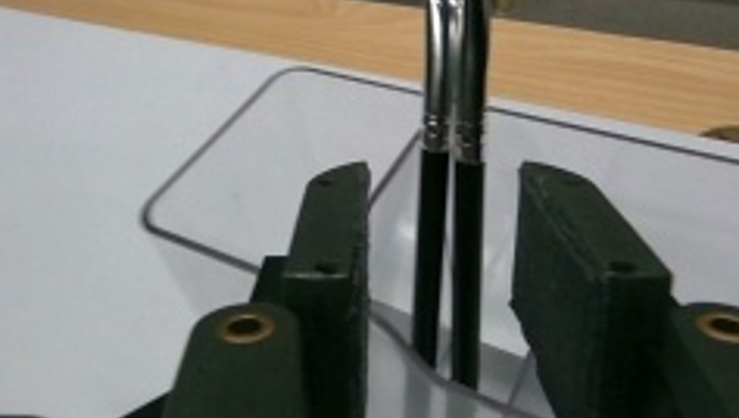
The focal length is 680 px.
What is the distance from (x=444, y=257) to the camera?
0.529ft

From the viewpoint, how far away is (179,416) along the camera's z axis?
57 millimetres

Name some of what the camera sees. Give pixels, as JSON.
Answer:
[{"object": "clear organizer", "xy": [665, 191]}, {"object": "clear holder", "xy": [728, 191]}]

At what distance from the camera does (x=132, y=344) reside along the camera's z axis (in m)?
0.25

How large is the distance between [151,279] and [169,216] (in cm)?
13.0

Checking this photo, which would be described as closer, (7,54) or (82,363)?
(82,363)

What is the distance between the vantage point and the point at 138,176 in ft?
1.04

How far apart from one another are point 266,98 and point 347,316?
0.346 ft

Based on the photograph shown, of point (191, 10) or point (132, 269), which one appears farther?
point (191, 10)

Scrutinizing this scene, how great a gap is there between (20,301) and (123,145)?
94 millimetres

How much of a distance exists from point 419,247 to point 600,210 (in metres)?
0.07

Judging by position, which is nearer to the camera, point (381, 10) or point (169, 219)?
point (169, 219)

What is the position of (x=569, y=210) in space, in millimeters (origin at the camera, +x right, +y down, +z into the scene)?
(26, 0, 89)

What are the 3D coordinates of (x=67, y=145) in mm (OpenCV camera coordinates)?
(-153, -33, 344)

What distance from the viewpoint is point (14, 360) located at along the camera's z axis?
0.837ft

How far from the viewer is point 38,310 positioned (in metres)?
0.27

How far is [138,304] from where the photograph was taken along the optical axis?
0.867 ft

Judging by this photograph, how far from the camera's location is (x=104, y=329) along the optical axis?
0.847 ft
